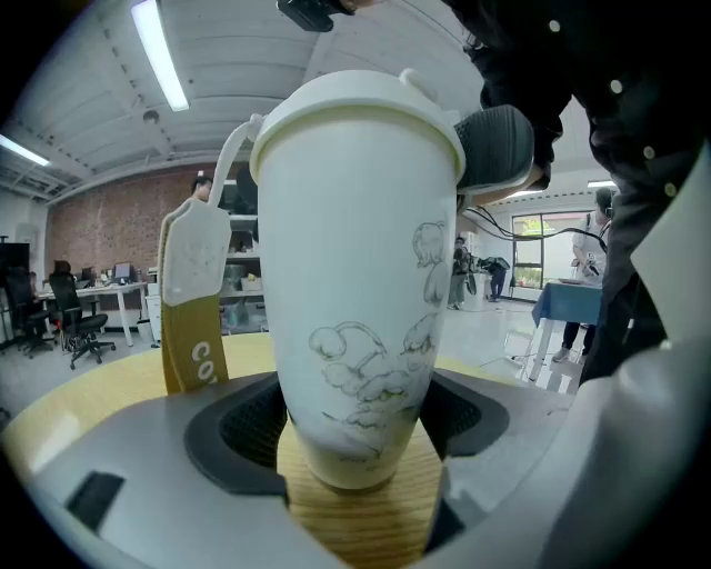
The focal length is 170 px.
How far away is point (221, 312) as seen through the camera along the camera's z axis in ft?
5.057

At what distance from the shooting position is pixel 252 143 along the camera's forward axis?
1916 mm

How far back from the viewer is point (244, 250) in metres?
1.759

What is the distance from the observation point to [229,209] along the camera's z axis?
1.601 metres

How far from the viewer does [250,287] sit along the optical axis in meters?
1.708
